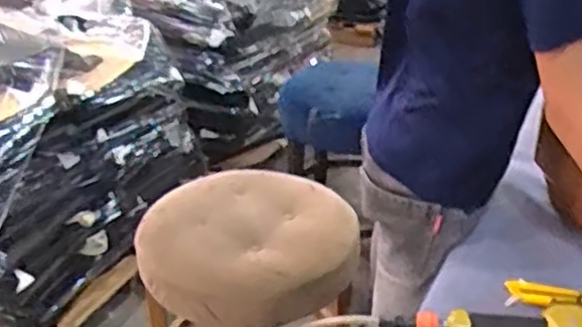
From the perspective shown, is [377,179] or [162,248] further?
[162,248]

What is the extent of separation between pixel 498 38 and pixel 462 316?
1.147 feet

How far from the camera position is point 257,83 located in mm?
2905

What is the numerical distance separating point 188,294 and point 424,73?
0.718 metres

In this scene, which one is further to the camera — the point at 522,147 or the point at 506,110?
the point at 522,147

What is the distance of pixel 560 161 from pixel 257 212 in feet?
2.240

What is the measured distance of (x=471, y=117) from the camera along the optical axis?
1.006m

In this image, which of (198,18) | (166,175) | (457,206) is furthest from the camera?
(198,18)

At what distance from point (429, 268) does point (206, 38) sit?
1708 millimetres

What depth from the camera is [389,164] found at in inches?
44.66

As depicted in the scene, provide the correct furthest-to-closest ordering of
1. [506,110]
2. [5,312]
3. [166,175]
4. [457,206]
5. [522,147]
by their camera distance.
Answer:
[166,175]
[5,312]
[522,147]
[457,206]
[506,110]

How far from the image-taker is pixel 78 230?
2064 millimetres

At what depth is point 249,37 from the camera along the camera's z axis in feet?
8.665

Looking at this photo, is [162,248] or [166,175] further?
[166,175]

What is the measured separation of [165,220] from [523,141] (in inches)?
29.19

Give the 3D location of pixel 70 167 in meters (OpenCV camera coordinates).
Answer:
(-0.589, 0.012, 2.006)

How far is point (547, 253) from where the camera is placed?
108.5 cm

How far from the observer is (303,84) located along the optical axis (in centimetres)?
232.0

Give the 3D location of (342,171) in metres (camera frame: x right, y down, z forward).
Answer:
(0.192, 0.030, 2.700)

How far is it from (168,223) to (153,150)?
757 millimetres

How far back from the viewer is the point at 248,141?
291.7 centimetres

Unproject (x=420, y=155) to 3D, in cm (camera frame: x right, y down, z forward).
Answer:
(19.4, -1.2, 109.2)

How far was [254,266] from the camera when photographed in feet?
4.627
